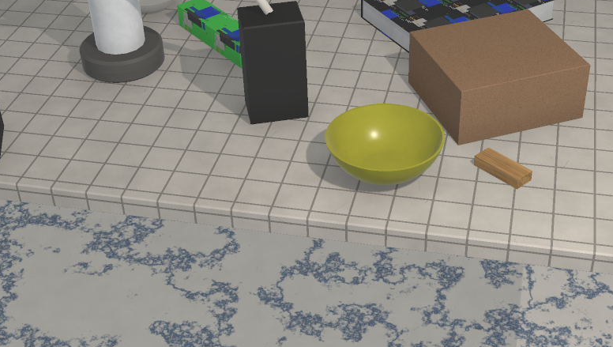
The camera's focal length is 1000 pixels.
1. Give me the range from the camera to the box @ (x=497, y=76).
The box @ (x=497, y=76) sits 1.26 meters from the camera.
2. Depth reading at the bowl @ (x=385, y=142)?
The distance between the lens and the bowl @ (x=385, y=142) is 1.28 meters.
3. depth of the block @ (x=502, y=167)
From where the picture was taken, the block @ (x=502, y=167) is about 1.22 meters away.
